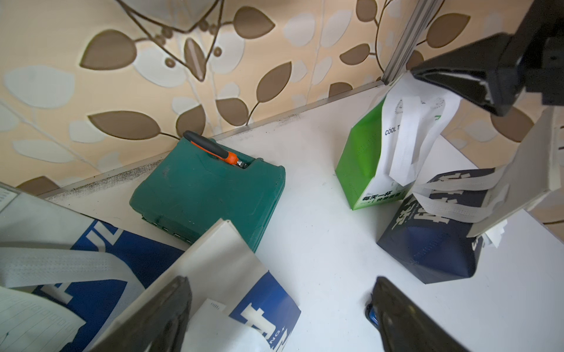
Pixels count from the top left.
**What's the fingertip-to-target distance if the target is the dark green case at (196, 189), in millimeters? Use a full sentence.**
The Euclidean distance from the gripper fingertips to the dark green case at (196, 189) is 311 mm.

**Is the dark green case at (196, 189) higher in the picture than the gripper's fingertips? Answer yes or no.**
Yes.

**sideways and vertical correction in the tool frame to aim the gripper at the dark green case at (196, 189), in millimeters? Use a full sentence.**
To center the dark green case at (196, 189) on the tool axis, the gripper moves 156 mm left and 98 mm down.

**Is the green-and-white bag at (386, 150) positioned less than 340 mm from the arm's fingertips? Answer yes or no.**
yes

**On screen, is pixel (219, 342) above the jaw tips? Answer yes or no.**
No.

